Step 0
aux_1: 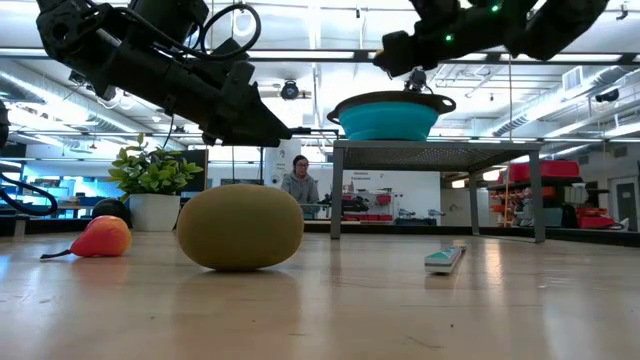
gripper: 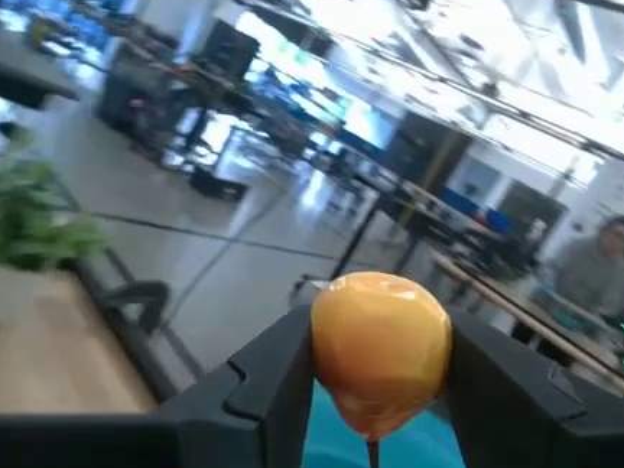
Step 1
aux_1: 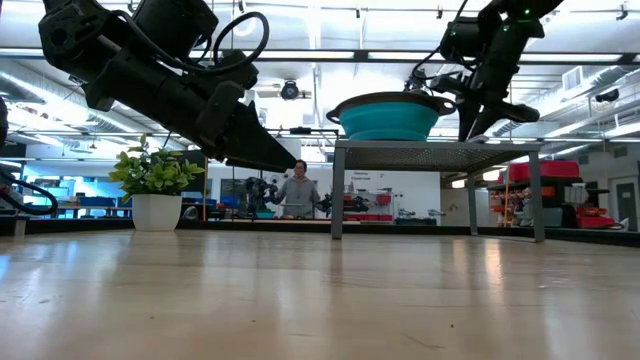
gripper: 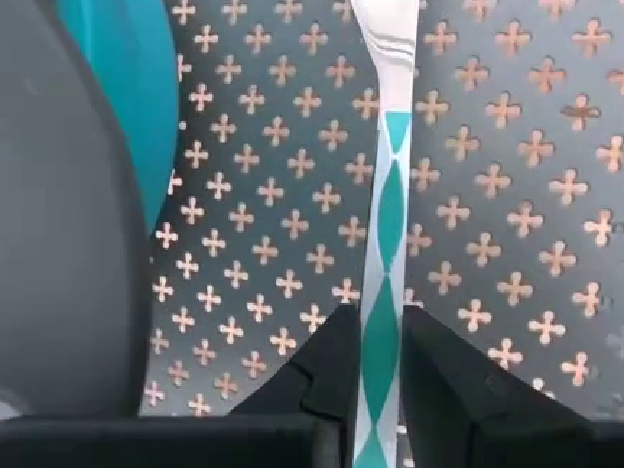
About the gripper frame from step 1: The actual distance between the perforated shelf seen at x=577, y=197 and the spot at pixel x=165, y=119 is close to 0.10 meters.
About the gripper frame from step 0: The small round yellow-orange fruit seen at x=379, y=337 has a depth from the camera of 0.09 meters.
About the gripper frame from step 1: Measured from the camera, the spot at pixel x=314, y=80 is 0.13 meters away.
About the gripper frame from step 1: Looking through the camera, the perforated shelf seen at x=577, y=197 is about 0.10 meters away.
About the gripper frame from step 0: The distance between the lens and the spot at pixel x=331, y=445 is 0.25 meters.
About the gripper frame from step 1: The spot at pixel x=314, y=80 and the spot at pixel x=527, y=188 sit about 0.06 meters from each other.
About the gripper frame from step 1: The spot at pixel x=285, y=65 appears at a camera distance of 0.13 meters.
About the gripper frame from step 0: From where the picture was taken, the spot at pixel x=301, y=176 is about 4.23 meters away.
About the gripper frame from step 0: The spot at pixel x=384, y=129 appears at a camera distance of 4.02 meters.
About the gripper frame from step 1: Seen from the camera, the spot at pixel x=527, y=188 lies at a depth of 0.11 meters.
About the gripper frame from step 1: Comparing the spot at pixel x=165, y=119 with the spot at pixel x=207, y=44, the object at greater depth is the spot at pixel x=207, y=44.
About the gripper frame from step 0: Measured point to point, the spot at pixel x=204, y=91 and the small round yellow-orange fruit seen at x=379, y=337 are 4.41 meters apart.
